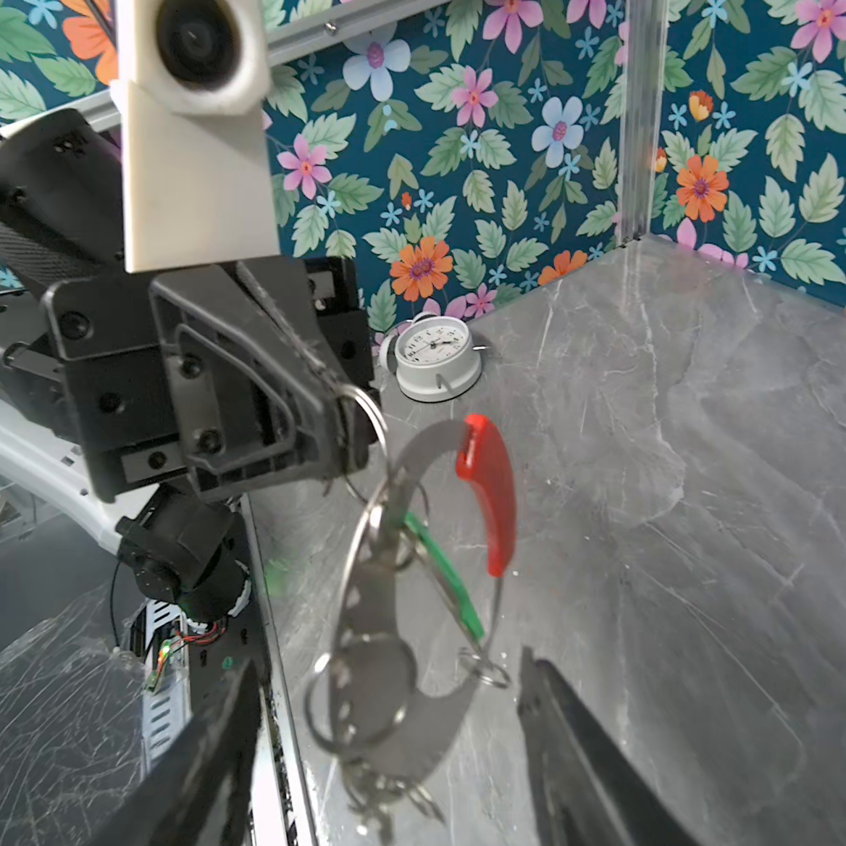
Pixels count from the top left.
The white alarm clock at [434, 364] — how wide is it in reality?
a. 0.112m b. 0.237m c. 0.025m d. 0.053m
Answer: a. 0.112m
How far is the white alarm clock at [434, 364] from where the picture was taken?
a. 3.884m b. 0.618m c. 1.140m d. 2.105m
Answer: b. 0.618m
